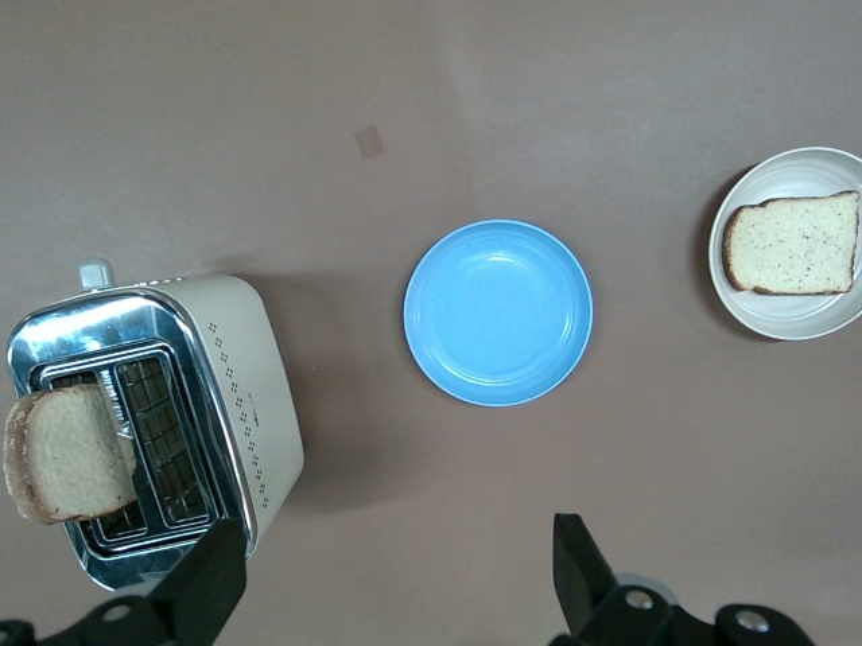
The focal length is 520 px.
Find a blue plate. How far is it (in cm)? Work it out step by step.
Location: (499, 303)
Edge pixels: (404, 312), (591, 312)
Apparent span = 591 - 404 = 187 px
True span ≈ 19.9 cm
Depth = focal length · true span / apparent span = 520 · 19.9 / 187 = 55.3 cm
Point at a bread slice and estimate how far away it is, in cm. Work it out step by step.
Location: (788, 245)
Edge pixels: (790, 198), (790, 294)
Apparent span = 294 - 198 = 96 px
True span ≈ 10.0 cm
Depth = focal length · true span / apparent span = 520 · 10.0 / 96 = 54.2 cm
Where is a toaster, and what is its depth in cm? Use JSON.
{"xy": [181, 355], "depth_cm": 39.7}
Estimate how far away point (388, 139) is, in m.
0.545
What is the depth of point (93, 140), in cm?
54.6
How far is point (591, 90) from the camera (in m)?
0.537
